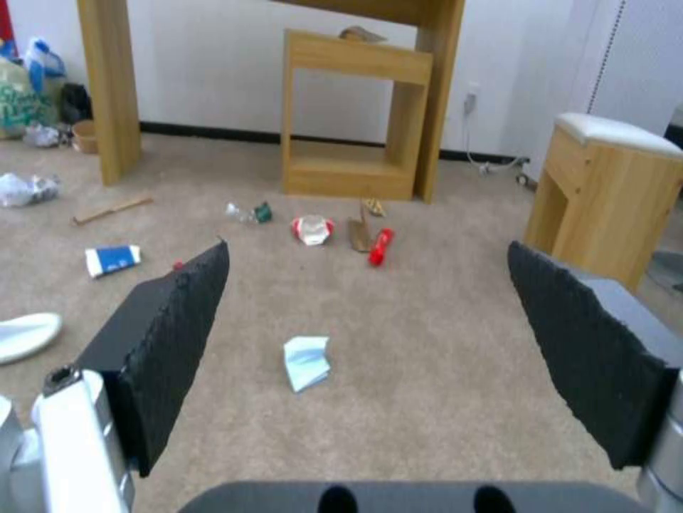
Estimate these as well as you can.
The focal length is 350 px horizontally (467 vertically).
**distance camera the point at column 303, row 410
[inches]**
Estimated at 26.0 in.

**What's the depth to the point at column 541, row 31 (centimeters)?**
205.3 cm, roughly.

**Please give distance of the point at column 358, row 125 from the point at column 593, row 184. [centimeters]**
That's roughly 132.4 cm.

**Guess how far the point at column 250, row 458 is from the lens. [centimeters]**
The point at column 250, row 458 sits about 57.7 cm away.

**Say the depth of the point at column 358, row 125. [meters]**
2.023 m, roughly.

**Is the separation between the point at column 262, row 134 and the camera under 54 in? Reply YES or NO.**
NO.

